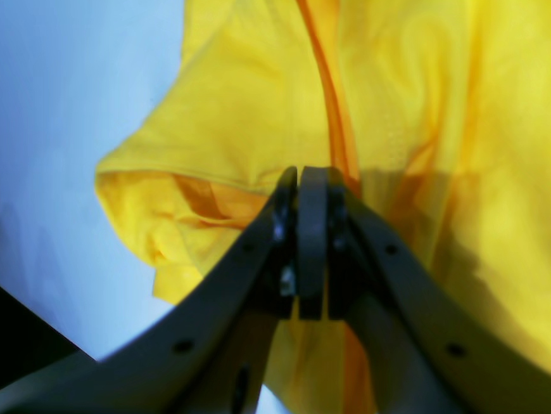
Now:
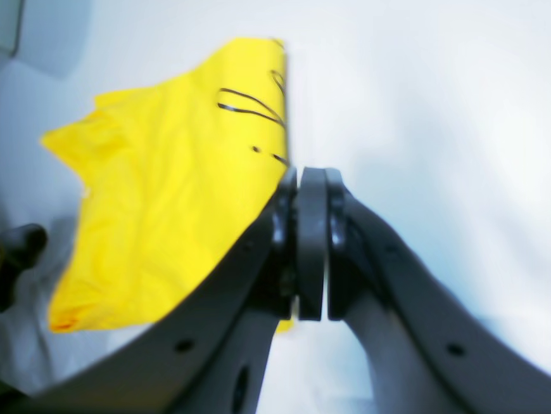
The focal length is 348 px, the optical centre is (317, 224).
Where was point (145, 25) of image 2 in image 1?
out of view
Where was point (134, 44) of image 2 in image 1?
out of view
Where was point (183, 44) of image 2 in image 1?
out of view
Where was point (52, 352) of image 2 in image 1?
[69, 287]
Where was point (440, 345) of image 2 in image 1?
on the gripper
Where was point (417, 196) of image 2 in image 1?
out of view
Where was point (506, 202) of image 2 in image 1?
out of view
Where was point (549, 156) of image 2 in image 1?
out of view
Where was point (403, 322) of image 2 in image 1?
on the gripper
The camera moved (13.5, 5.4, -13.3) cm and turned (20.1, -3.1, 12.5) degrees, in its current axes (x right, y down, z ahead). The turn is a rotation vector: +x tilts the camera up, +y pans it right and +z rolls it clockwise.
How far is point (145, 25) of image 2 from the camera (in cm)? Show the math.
Match in image 1: out of view, so can't triangulate
Estimated depth ≈ 34.1 cm
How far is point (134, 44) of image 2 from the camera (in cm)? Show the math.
Match in image 1: out of view, so can't triangulate
Estimated depth ≈ 34.7 cm
